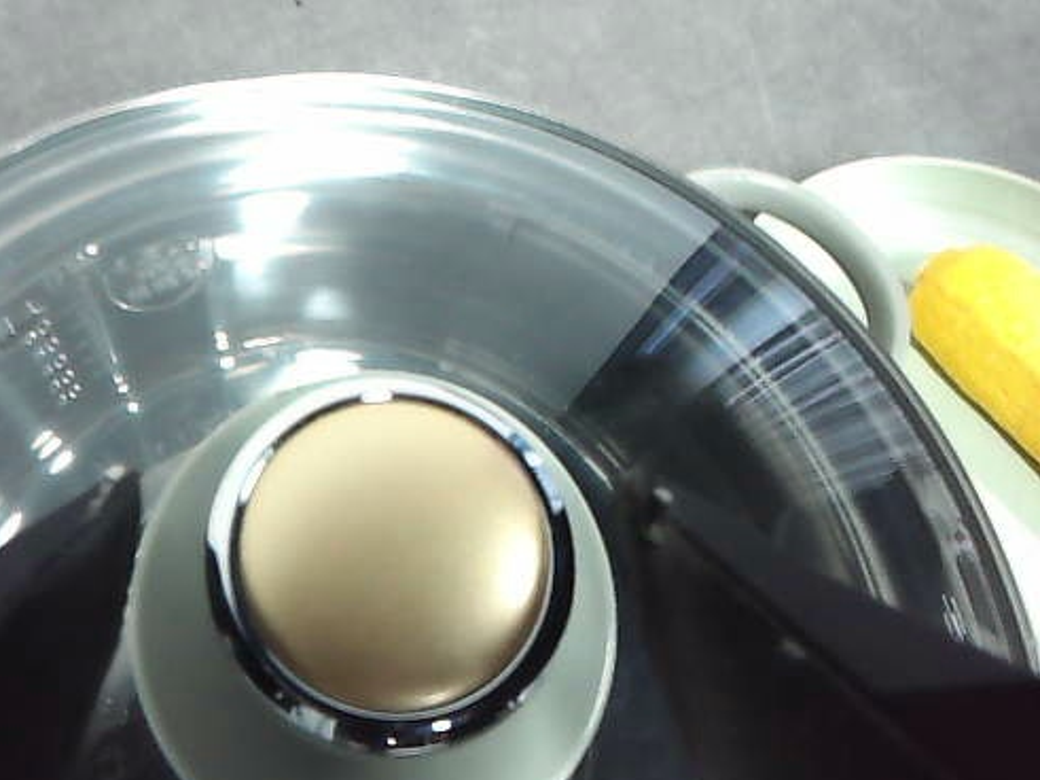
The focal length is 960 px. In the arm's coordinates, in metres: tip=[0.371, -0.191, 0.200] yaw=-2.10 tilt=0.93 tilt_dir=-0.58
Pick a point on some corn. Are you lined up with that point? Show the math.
Corn: at (979, 293)
Spot straight below the gripper: (379, 499)
Error right in the image ~ 0.217 m
Error up in the image ~ 0.134 m
Image right, in the arm's axes = (cos(yaw), sin(yaw)) = (cos(-2.10), sin(-2.10)) = (-0.505, -0.863)
Image up, in the arm's axes = (-sin(yaw), cos(yaw)) = (0.863, -0.505)
Move = error right * image right + error up * image up = 0.217 * (-0.505, -0.863) + 0.134 * (0.863, -0.505) = (0.006, -0.255) m
Target = tip + move = (0.371, -0.191) + (0.006, -0.255) = (0.377, -0.446) m
Distance to move = sqrt(0.006**2 + (-0.255)**2) = 0.255 m
Lined up (within 0.02 m)? 0.255 >= 0.02, so no
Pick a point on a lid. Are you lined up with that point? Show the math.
Lid: at (191, 259)
Spot straight below the gripper: (379, 499)
Error right in the image ~ -0.040 m
Error up in the image ~ 0.084 m
Image right, in the arm's axes = (cos(yaw), sin(yaw)) = (cos(-2.10), sin(-2.10)) = (-0.505, -0.863)
Image up, in the arm's axes = (-sin(yaw), cos(yaw)) = (0.863, -0.505)
Move = error right * image right + error up * image up = -0.040 * (-0.505, -0.863) + 0.084 * (0.863, -0.505) = (0.093, -0.008) m
Target = tip + move = (0.371, -0.191) + (0.093, -0.008) = (0.464, -0.199) m
Distance to move = sqrt(0.093**2 + (-0.008)**2) = 0.093 m
Lined up (within 0.02 m)? 0.093 >= 0.02, so no
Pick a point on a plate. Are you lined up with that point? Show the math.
Plate: at (922, 206)
Spot straight below the gripper: (379, 499)
Error right in the image ~ 0.224 m
Error up in the image ~ 0.187 m
Image right, in the arm's axes = (cos(yaw), sin(yaw)) = (cos(-2.10), sin(-2.10)) = (-0.505, -0.863)
Image up, in the arm's axes = (-sin(yaw), cos(yaw)) = (0.863, -0.505)
Move = error right * image right + error up * image up = 0.224 * (-0.505, -0.863) + 0.187 * (0.863, -0.505) = (0.048, -0.288) m
Target = tip + move = (0.371, -0.191) + (0.048, -0.288) = (0.419, -0.479) m
Distance to move = sqrt(0.048**2 + (-0.288)**2) = 0.292 m
Lined up (within 0.02 m)? 0.292 >= 0.02, so no
